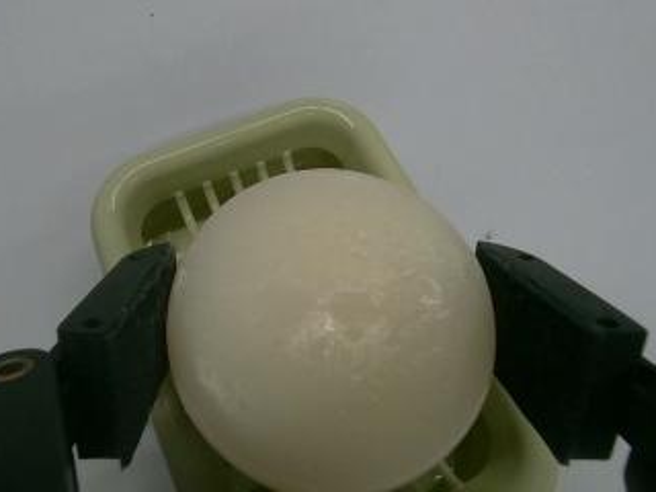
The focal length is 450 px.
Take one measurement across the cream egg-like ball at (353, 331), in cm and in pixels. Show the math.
True span: about 6.0 cm
Endpoints: (169, 331), (493, 331)
Span in pixels = 493 - 169 = 324 px
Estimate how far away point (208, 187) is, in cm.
13.4
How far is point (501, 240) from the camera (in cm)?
15.2
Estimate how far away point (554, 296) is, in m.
0.075
